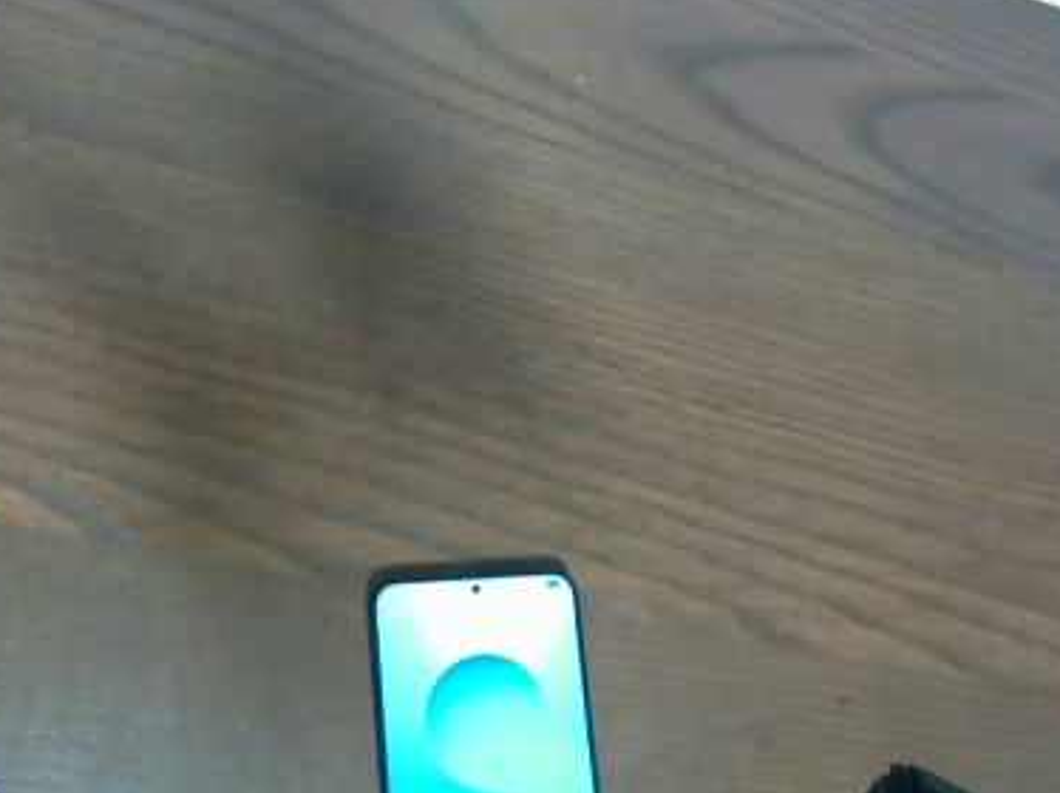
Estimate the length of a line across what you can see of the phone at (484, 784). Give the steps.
True span ≈ 7.4 cm
Edge pixels: (383, 792), (595, 777)
Span in pixels = sqrt((595 - 383)^2 + (792 - 777)^2) = 213 px
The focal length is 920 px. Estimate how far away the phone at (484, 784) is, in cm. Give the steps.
Depth = focal length * true span / span in pixels = 920 * 7.4 / 213 = 32.0 cm
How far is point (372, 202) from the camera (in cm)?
35.6
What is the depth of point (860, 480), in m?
0.381
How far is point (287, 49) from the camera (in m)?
0.362
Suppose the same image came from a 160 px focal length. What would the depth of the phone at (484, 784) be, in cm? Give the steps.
Depth = focal length * true span / span in pixels = 160 * 7.4 / 213 = 5.6 cm
